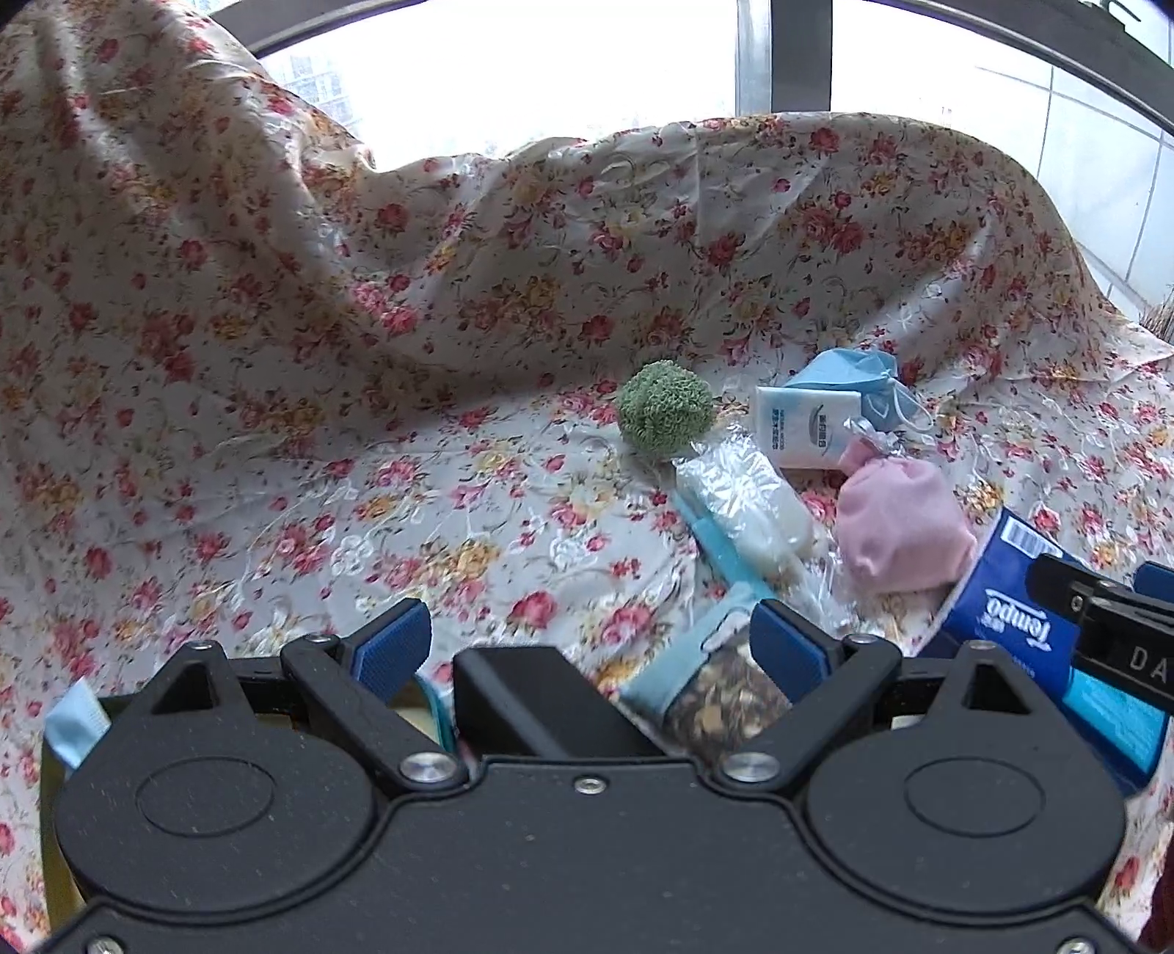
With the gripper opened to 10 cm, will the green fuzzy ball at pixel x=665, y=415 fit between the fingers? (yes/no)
Yes
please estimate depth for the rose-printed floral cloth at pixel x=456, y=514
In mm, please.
351 mm.
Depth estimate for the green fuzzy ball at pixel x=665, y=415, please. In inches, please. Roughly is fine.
It's roughly 13 in from the lens.
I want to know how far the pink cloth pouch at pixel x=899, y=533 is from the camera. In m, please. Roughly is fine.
Maybe 0.25 m.
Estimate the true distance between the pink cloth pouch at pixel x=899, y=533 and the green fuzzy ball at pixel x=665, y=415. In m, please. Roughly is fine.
0.16 m
